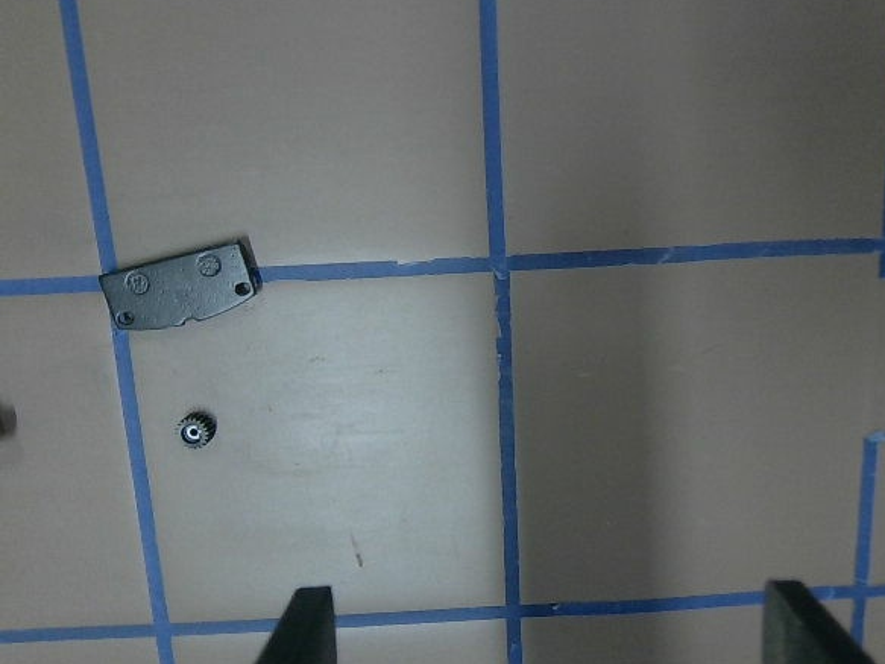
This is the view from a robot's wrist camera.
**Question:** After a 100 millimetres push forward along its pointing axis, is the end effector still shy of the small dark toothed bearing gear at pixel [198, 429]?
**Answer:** yep

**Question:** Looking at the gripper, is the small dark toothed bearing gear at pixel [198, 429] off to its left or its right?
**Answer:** left

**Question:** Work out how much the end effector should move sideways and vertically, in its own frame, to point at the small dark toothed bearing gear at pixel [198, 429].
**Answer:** left by 199 millimetres, down by 28 millimetres

